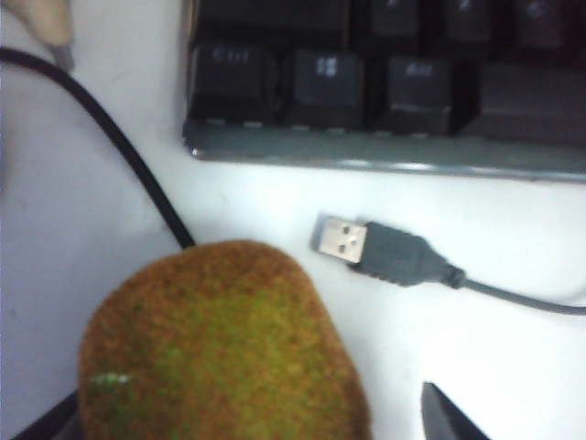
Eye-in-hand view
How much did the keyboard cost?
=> Can't tell from the photo.
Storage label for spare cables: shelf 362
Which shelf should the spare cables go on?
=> The spare cables should go on shelf 362.
Pick the farther one: the loose USB plug at pixel 366,248 or pixel 295,302. Answer in a sentence.
=> Comparing how far the loose USB plug at pixel 366,248 and pixel 295,302 are from the camera, the farther is the loose USB plug at pixel 366,248.
How far is the kiwi at pixel 221,344 from where the picture was taken (inches)? No need to be exact. Answer in a sentence.
=> The distance between the lens and the kiwi at pixel 221,344 is 3 inches.
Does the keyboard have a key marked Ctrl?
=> Yes, one of its keys is marked Ctrl.
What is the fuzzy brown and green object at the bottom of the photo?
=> It looks like a kiwi.
